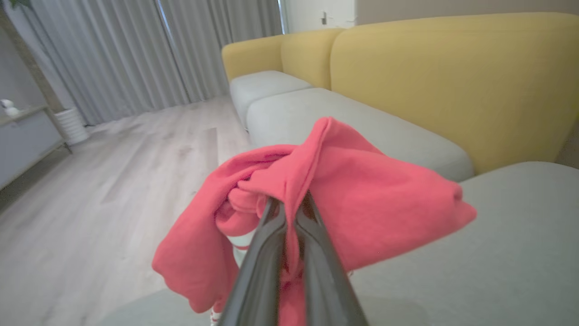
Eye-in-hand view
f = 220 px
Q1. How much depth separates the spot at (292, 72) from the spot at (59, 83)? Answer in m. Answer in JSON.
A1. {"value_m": 0.53}

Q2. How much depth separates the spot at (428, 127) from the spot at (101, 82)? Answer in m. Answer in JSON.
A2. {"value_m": 2.02}

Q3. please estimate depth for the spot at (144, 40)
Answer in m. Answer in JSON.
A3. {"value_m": 2.75}

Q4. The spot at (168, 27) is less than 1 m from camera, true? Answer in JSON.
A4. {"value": false}

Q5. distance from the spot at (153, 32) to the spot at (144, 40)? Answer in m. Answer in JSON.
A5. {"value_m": 0.16}

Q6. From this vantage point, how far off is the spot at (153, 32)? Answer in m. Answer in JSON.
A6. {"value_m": 2.74}

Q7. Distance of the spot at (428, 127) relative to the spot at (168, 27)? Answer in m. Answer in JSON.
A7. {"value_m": 3.31}

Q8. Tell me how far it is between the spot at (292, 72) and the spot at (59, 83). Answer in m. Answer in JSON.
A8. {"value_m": 3.06}

